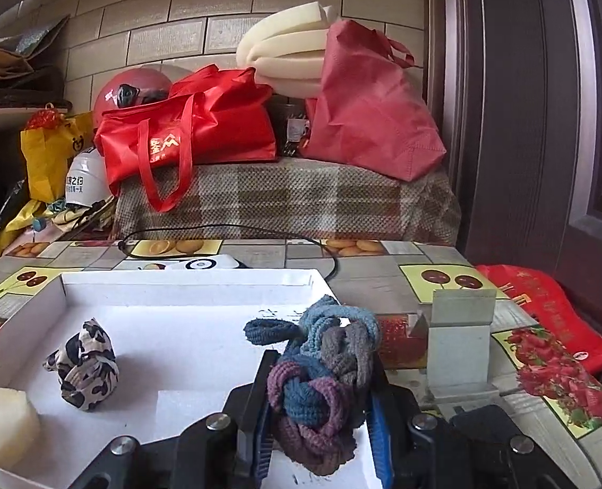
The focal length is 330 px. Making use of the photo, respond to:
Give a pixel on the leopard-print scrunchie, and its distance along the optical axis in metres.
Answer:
(86, 365), 0.177 metres

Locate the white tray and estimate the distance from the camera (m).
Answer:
(187,282), 0.318 m

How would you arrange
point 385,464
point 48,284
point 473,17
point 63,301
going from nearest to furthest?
point 385,464 < point 48,284 < point 63,301 < point 473,17

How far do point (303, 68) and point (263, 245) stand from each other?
16.08 inches

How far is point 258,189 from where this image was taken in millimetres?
627

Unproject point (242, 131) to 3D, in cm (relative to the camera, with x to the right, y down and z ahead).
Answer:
(-11.6, -22.1, 61.1)

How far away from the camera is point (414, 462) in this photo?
0.059 meters

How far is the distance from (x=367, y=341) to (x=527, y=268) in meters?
0.705

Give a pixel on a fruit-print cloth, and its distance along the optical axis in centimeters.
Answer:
(564, 383), 19.3 centimeters

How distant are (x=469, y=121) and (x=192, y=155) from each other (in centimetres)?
57.1

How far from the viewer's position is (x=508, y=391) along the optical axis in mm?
205

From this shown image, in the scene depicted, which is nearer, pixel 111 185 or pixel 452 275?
pixel 452 275

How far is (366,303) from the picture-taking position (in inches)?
13.70

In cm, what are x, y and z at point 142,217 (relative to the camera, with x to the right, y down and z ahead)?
(-34.9, -6.5, 66.0)

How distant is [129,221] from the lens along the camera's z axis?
25.70 inches

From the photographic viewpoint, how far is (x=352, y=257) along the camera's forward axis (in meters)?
0.470

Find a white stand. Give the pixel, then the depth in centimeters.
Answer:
[461,341], 22.2 centimeters

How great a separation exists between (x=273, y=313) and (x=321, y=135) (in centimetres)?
41.9

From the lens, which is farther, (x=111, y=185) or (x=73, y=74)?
(x=73, y=74)

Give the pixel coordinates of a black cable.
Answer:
(225, 225)

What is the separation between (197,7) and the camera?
31.10 inches

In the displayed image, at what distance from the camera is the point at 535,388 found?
198mm
